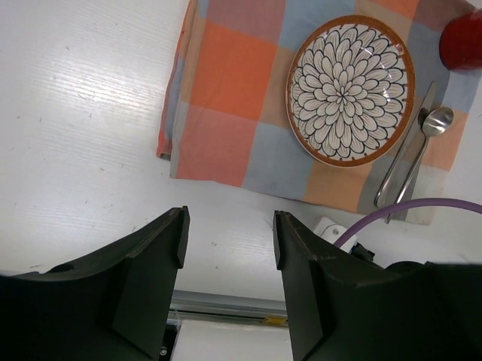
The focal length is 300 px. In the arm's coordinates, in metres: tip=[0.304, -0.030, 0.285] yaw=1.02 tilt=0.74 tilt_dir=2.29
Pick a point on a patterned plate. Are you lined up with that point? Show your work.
Patterned plate: at (350, 89)
Going straight down, the gripper lands at: (186, 161)
Gap right in the image ≈ 0.243 m
Gap up in the image ≈ 0.103 m
Image right, in the arm's axes = (cos(yaw), sin(yaw)) = (cos(1.02), sin(1.02)) = (0.523, 0.852)
Image up, in the arm's axes = (-sin(yaw), cos(yaw)) = (-0.852, 0.523)
Move = gap right × image right + gap up × image up = 0.243 × (0.523, 0.852) + 0.103 × (-0.852, 0.523) = (0.039, 0.261) m
New position = tip + move = (0.304, -0.030) + (0.039, 0.261) = (0.343, 0.231) m
Length of the move = √(0.039² + 0.261²) = 0.264 m
Lined up (within 0.02 m)? 0.264 ≥ 0.02, so no
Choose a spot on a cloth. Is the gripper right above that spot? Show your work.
Cloth: at (227, 133)
Going straight down, the gripper lands at: (186, 161)
Gap right in the image ≈ 0.056 m
Gap up in the image ≈ 0.037 m
Image right, in the arm's axes = (cos(yaw), sin(yaw)) = (cos(1.02), sin(1.02)) = (0.523, 0.852)
Image up, in the arm's axes = (-sin(yaw), cos(yaw)) = (-0.852, 0.523)
Move = gap right × image right + gap up × image up = 0.056 × (0.523, 0.852) + 0.037 × (-0.852, 0.523) = (-0.002, 0.067) m
New position = tip + move = (0.304, -0.030) + (-0.002, 0.067) = (0.302, 0.037) m
Length of the move = √((-0.002)² + 0.067²) = 0.067 m
Lined up (within 0.02 m)? 0.067 ≥ 0.02, so no
